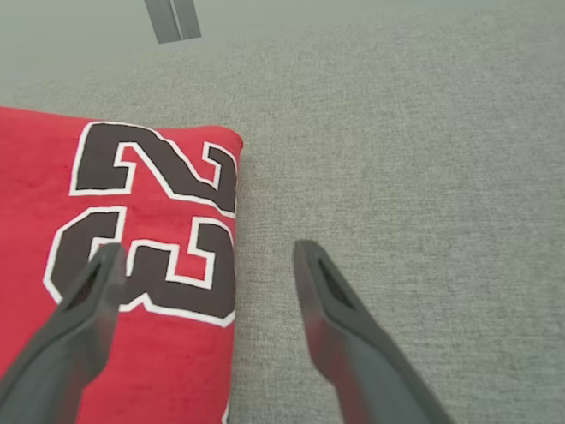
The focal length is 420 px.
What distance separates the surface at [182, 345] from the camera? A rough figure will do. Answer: Close to 14cm.
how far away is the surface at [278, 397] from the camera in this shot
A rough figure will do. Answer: It's about 15cm away.
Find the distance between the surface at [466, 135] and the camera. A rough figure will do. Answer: It's 23cm away.
